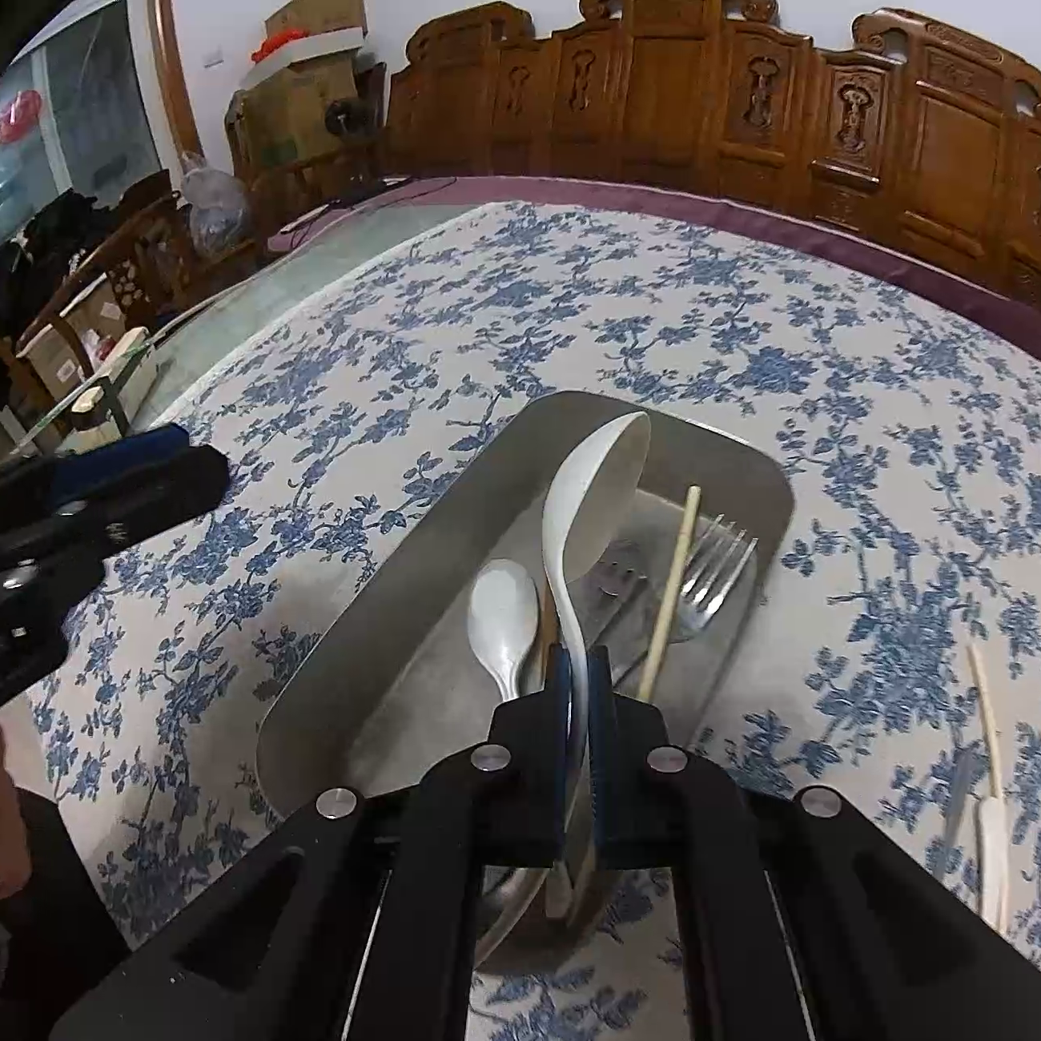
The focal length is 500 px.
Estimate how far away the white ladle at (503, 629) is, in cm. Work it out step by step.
Physical size ≈ 2.9 cm
Edge pixels: (467, 623), (535, 635)
Size in the image = sqrt((535 - 467)^2 + (635 - 623)^2) = 69 px
Depth = focal length * physical size / size in the image = 500 * 2.9 / 69 = 21.0 cm
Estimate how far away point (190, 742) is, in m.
0.177
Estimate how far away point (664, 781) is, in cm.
7.4
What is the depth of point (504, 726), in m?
0.092
